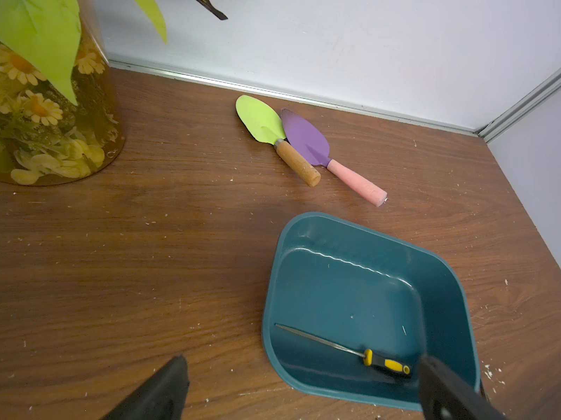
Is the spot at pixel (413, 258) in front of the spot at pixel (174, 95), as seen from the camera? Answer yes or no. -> Yes
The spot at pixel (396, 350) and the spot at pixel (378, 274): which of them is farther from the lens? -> The spot at pixel (378, 274)
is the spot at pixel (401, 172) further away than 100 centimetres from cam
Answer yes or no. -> No
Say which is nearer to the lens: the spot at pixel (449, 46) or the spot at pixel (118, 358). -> The spot at pixel (118, 358)
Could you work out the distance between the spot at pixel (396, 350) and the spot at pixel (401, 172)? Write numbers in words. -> Thirty-one centimetres
